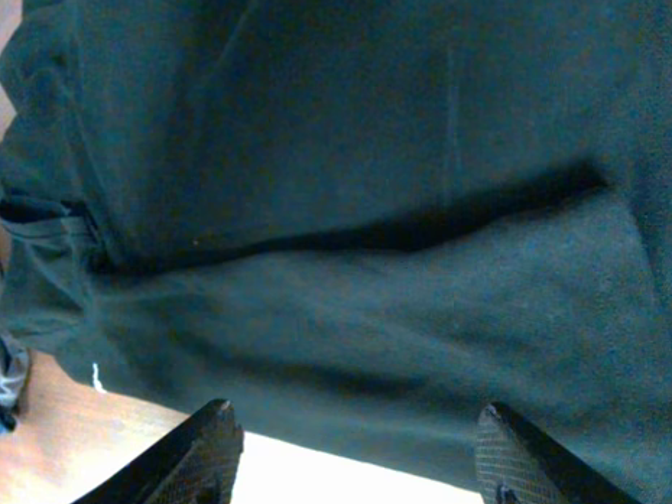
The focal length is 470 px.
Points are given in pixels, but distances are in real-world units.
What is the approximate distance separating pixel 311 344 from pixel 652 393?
170mm

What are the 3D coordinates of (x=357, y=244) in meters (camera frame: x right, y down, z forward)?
(0.012, -0.004, 0.248)

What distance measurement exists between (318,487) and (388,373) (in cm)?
10.9

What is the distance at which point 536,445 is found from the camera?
0.231 ft

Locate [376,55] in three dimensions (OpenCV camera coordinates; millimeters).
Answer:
(20, -96, 228)

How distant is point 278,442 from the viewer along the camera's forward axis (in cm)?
31.7

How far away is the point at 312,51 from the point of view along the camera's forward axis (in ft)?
0.825

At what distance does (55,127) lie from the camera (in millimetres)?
427

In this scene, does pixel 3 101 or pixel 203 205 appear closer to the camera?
pixel 203 205

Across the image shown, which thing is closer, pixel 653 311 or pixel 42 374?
pixel 653 311

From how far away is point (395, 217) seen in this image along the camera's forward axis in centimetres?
23.3

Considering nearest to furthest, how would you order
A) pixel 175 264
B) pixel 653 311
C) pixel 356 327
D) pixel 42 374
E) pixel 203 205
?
1. pixel 653 311
2. pixel 356 327
3. pixel 203 205
4. pixel 175 264
5. pixel 42 374

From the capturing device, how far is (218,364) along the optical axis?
1.070ft

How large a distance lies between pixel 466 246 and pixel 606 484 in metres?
0.150

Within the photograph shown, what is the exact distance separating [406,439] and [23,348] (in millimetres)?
529

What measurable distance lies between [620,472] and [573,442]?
20mm

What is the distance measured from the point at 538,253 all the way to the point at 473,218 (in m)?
0.034

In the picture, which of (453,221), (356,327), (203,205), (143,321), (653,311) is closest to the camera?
(653,311)

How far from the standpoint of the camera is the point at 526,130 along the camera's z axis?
0.621ft

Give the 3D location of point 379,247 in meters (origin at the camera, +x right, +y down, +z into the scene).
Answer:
(0.023, -0.002, 0.240)

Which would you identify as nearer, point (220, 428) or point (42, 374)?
point (220, 428)

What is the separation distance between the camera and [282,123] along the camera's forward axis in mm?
271

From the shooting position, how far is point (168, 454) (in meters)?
0.069
